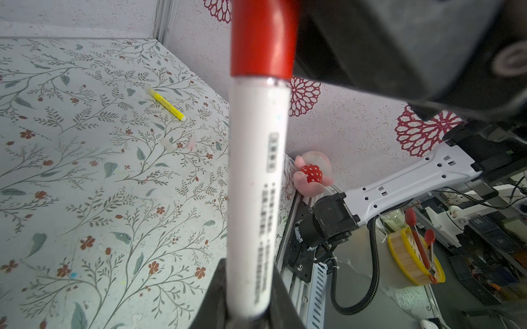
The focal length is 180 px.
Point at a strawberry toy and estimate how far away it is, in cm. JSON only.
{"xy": [312, 173], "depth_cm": 56.0}
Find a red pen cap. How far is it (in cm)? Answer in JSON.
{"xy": [262, 37], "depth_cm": 3.9}
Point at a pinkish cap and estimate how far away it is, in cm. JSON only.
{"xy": [191, 142], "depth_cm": 47.3}
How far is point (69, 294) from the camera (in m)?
0.224
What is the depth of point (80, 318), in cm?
21.8
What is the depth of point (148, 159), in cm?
38.5
